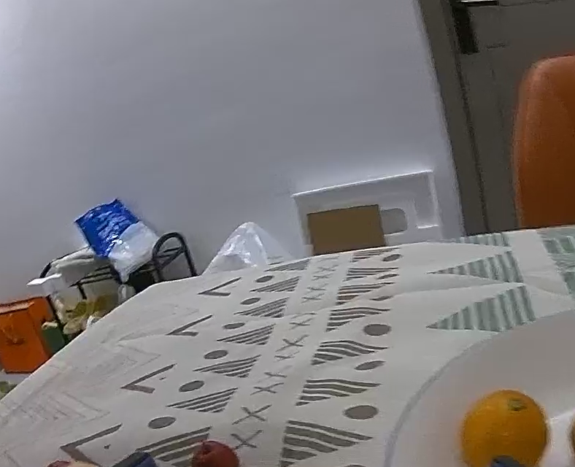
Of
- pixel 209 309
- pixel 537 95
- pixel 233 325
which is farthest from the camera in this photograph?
pixel 537 95

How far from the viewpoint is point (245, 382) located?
0.356 meters

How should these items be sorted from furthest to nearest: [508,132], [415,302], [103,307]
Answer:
[103,307], [508,132], [415,302]

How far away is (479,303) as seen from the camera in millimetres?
373

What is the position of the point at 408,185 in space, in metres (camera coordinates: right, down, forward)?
(0.387, -0.160, 1.727)

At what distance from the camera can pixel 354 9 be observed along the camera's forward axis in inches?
63.97

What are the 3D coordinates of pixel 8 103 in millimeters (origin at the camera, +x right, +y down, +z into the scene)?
(-1232, -619, 2160)

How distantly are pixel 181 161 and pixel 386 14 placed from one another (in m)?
0.897

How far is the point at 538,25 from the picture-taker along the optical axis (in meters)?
1.454

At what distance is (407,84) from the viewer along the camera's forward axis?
1.651 metres

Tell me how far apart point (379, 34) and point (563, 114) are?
1.084 meters

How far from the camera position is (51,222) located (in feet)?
7.510

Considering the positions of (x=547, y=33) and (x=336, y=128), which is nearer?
(x=547, y=33)

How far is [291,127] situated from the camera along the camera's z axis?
1819 mm

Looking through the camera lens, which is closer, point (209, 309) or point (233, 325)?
point (233, 325)

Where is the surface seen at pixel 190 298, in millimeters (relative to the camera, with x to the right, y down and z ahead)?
(-103, 67, 566)

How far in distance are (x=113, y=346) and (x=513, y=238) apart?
0.391 meters

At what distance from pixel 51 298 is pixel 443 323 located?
214.7 centimetres

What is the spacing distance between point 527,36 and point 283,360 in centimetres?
149.5

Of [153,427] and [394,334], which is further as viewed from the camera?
[394,334]

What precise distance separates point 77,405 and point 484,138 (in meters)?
1.521

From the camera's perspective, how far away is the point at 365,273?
492mm

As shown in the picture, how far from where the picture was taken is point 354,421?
0.284m
